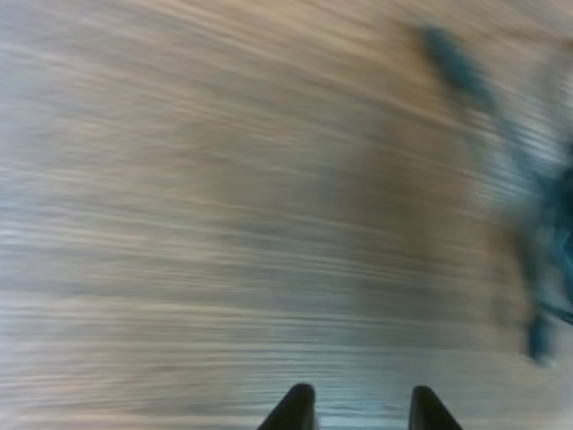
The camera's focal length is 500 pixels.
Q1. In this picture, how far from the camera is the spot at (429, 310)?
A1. 0.201 metres

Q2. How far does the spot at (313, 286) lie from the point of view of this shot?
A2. 0.178 metres

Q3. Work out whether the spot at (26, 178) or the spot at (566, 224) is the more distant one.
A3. the spot at (566, 224)

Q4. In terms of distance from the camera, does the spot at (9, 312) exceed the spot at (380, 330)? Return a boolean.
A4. false

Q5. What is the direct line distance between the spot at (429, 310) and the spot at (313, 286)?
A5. 0.057 metres

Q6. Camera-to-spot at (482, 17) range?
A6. 0.182 metres

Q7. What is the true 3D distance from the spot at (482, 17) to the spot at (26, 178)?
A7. 0.162 metres

